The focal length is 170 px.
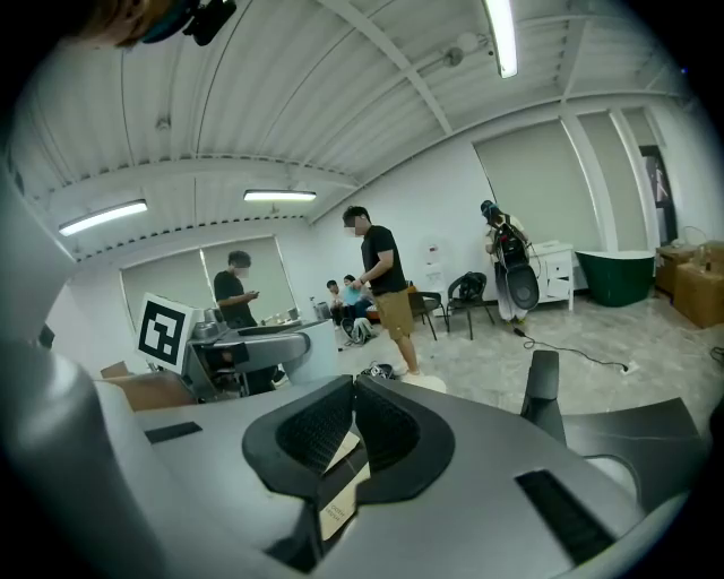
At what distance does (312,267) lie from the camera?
13.793 feet

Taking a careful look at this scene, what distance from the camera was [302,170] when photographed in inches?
83.88

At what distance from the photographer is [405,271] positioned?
3018 millimetres

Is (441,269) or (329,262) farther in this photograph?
(329,262)

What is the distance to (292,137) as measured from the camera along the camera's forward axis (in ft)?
4.99

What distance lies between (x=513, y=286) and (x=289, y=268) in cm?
404.5

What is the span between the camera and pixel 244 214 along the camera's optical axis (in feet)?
9.43

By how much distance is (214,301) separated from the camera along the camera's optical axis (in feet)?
9.08

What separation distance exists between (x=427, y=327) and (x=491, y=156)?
2754 mm

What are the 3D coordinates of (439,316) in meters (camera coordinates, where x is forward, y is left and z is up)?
(2.620, -1.317, -0.441)

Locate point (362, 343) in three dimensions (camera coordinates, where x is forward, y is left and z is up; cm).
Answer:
(247.6, -5.3, -80.9)

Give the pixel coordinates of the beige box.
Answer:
[341, 489]

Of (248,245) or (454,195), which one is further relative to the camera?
(248,245)

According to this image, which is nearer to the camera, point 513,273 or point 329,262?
point 513,273

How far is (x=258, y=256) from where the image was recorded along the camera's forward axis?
340.4cm

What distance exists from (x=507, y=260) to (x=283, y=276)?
4029 mm

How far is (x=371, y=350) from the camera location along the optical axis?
7.366 ft

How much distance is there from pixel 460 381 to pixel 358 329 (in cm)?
155.2
